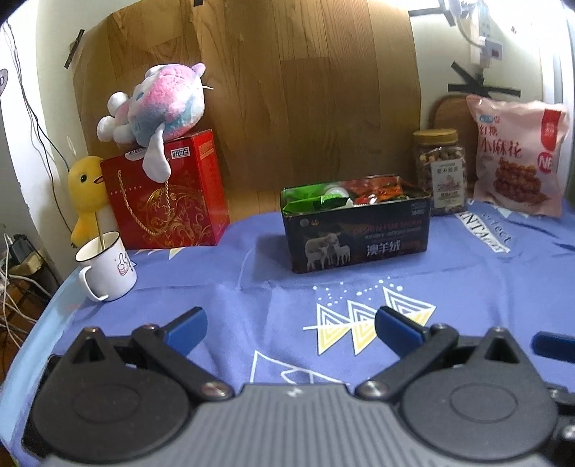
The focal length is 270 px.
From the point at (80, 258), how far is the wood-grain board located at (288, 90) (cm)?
approx. 46.5 cm
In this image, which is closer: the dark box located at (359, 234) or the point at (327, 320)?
the point at (327, 320)
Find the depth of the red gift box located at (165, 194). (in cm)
approx. 39.6 cm
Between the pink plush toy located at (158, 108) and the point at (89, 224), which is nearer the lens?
the pink plush toy located at (158, 108)
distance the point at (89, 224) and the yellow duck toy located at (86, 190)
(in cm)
approx. 6.7 cm
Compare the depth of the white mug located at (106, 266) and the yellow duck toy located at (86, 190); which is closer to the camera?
the white mug
